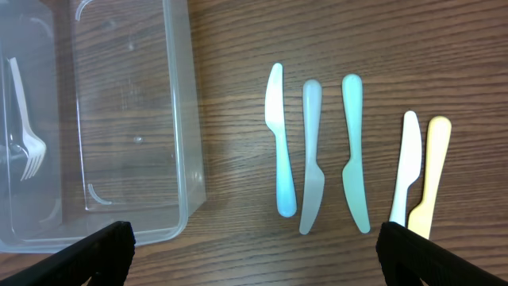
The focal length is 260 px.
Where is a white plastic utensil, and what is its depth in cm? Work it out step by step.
Position in the image: (409, 160)
Endpoints: (398, 167), (420, 170)
Span in the image = √((420 - 398)² + (170 - 167)²) = 22 px
Real span ≈ 2.3 cm
Distance = focal length · real span / span in the image = 260 · 2.3 / 22 = 27.2 cm
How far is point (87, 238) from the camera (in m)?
0.076
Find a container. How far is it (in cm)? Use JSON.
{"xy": [98, 64], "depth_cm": 33.4}
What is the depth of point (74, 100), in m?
0.336
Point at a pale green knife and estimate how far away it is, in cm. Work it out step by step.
Position in the image: (352, 82)
Endpoints: (349, 75), (357, 225)
Span in the image = √((357 - 349)² + (225 - 75)²) = 150 px
Real span ≈ 16.9 cm
Distance = focal length · real span / span in the image = 260 · 16.9 / 150 = 29.3 cm
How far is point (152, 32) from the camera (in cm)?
32.7
